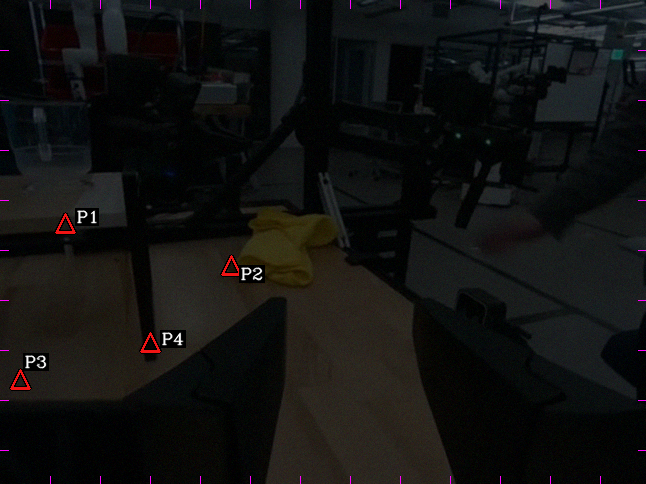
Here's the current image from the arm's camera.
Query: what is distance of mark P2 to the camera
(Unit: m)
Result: 0.637 meters
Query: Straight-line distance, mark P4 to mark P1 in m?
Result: 0.131 meters
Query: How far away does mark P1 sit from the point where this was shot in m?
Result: 0.360 meters
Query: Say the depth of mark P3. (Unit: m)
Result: 0.379 meters
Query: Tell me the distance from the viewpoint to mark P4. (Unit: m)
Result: 0.410 meters
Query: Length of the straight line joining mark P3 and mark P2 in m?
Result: 0.303 meters
